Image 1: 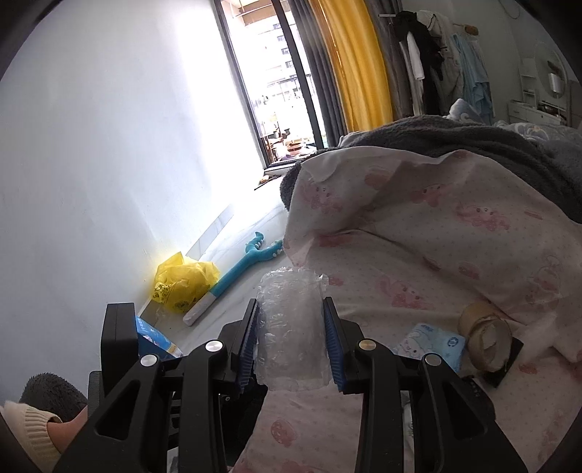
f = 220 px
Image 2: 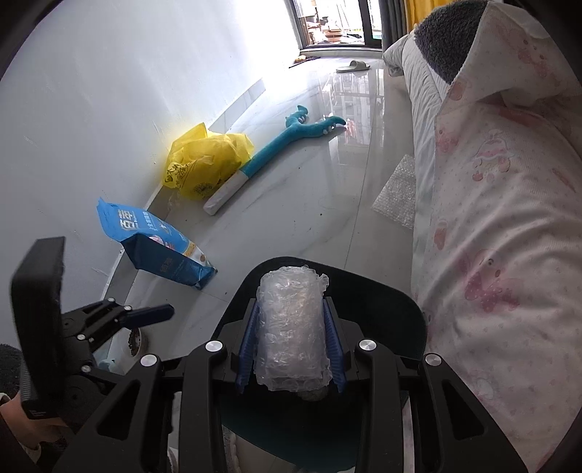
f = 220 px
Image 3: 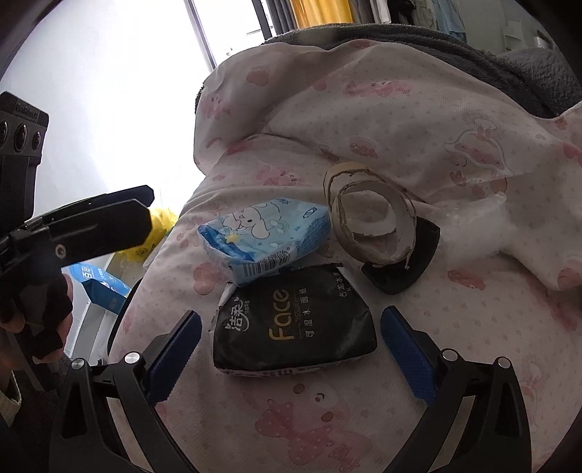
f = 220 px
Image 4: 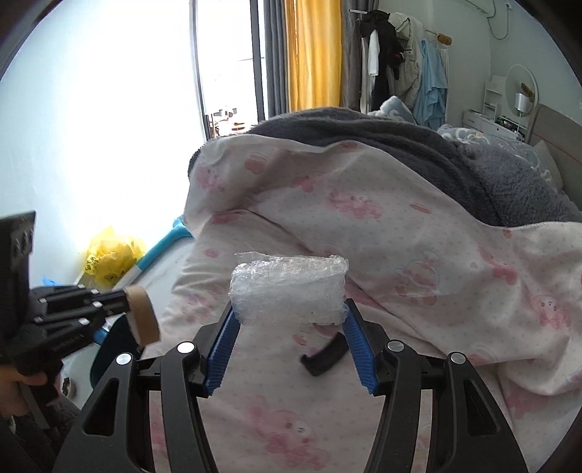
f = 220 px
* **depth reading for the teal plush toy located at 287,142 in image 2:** 790mm.
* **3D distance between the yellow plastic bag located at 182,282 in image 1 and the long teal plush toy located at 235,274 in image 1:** 259mm.
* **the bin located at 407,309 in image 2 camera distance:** 207mm.
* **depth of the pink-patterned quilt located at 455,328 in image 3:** 89mm.
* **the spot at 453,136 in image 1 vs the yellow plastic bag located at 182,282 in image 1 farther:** The yellow plastic bag located at 182,282 in image 1.
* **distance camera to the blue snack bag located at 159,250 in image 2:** 438mm.
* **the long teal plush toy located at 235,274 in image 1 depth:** 1037mm.
